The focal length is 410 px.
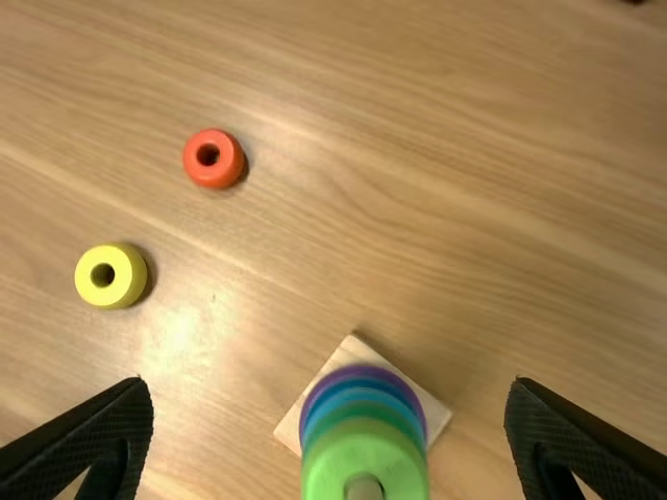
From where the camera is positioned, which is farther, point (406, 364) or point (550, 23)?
point (550, 23)

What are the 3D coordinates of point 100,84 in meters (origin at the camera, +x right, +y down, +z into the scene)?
(-0.179, -0.133, 0.318)

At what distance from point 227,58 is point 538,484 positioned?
32.8 cm

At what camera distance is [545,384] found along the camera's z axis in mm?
273

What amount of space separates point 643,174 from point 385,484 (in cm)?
28.0

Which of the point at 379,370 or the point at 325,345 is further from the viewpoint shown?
the point at 325,345

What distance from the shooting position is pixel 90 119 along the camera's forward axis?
31.5 cm

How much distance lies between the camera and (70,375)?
293 mm

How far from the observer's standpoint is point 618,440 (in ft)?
0.20

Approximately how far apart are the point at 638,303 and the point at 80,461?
0.33 metres

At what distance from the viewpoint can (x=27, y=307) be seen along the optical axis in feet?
0.99

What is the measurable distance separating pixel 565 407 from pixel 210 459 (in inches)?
10.57

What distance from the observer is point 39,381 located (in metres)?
0.29

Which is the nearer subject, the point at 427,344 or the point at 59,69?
the point at 427,344

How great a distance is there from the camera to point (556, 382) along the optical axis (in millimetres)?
273

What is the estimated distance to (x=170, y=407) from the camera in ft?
0.94

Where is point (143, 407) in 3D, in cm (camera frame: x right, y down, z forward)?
(-4.2, 3.6, 9.2)
